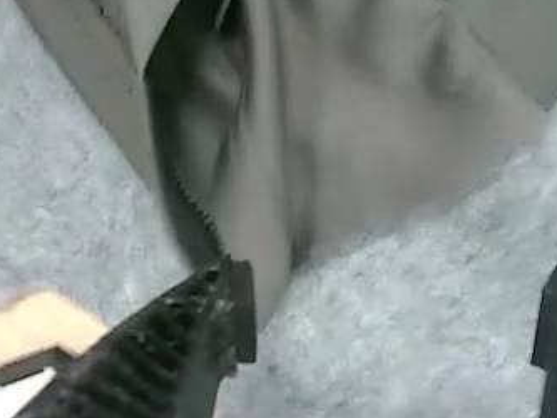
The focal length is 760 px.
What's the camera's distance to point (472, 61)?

About 0.188 meters.

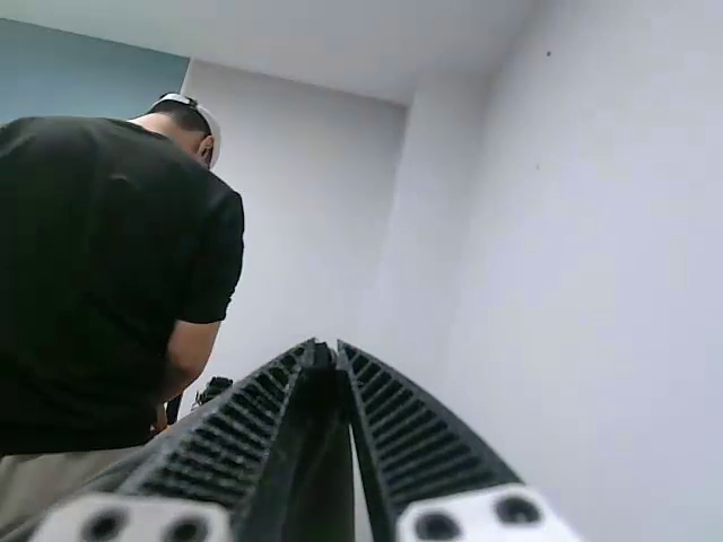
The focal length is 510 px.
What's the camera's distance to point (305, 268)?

About 1.809 meters.

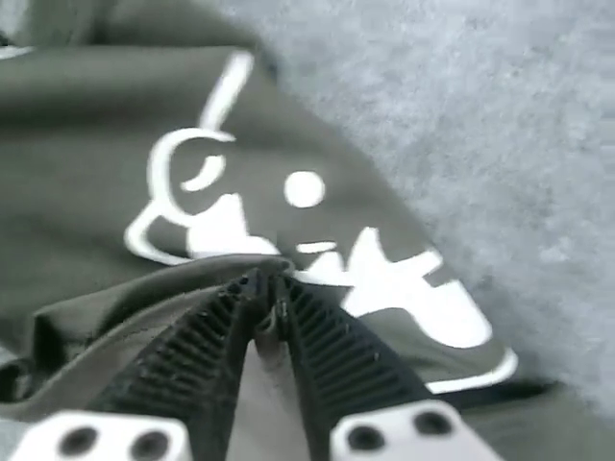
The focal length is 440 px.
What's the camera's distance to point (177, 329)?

About 0.103 meters.

